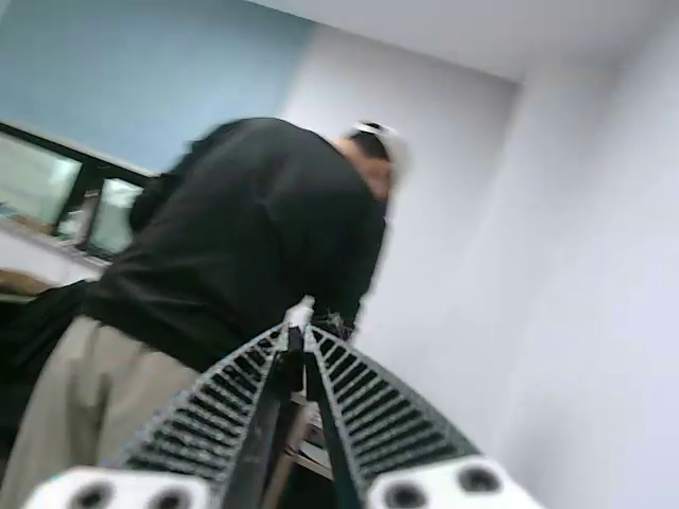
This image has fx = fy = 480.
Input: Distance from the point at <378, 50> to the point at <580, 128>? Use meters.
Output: Looks like 1.04m.
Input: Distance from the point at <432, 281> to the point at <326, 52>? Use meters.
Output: Looks like 1.27m.
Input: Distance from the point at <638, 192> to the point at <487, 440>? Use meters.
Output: Looks like 1.03m.
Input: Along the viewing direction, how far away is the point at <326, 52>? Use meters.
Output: The depth is 2.46m.
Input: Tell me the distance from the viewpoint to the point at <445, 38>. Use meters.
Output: About 2.29m.
